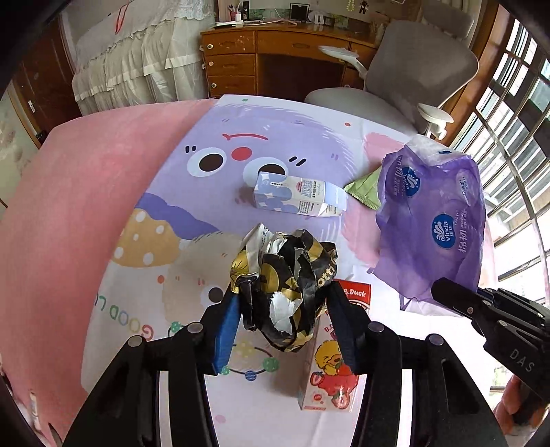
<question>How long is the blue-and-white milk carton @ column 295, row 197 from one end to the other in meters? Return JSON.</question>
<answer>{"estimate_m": 0.109}</answer>
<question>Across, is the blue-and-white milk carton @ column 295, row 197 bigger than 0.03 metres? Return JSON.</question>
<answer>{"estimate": true}</answer>
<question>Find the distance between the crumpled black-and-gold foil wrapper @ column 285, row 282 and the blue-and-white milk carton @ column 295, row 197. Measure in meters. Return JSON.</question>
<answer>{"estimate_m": 0.148}</answer>
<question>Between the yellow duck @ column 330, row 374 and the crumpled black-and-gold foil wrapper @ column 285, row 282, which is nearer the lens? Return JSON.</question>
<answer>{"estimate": "crumpled black-and-gold foil wrapper"}</answer>
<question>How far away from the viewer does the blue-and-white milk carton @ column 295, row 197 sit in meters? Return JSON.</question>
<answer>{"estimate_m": 0.232}</answer>
